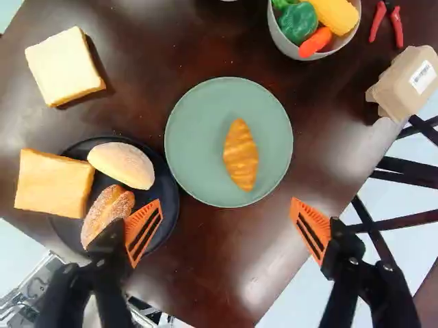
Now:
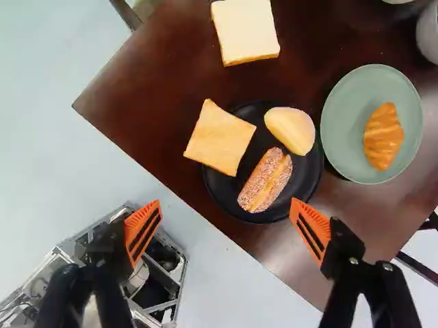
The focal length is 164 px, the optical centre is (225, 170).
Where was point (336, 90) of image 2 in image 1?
[179, 113]
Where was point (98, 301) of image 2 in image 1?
on the gripper
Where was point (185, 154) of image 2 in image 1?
[16, 207]
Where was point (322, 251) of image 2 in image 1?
on the gripper
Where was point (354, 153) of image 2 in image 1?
[214, 176]
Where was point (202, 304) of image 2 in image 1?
hidden
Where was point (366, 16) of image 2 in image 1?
[206, 22]
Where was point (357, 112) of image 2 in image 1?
[208, 133]
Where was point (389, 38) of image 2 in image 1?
[238, 42]
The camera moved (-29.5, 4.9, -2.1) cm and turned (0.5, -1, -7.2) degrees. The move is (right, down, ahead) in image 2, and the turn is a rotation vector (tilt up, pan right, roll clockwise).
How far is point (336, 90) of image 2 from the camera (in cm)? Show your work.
In image 1: (179, 113)
Lens distortion: small
Without the rotation = (179, 113) rotated by (-0.5, 1, 7.2) degrees = (190, 110)
Disparity in x = 190 - 336 = -146 px
Pixels from centre = 190 - 225 = -35 px
Depth = (focal length * move right - pixels from centre * move ahead) / disparity = (164 * (-29.5) - (-35) * (-2.1)) / (-146) = (-4838 - 73.5) / (-146) = -4911.5 / (-146) = 33.6 cm
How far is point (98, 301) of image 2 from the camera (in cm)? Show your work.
In image 1: it moves with the camera, so can't triangulate
Estimated depth: about 8.5 cm
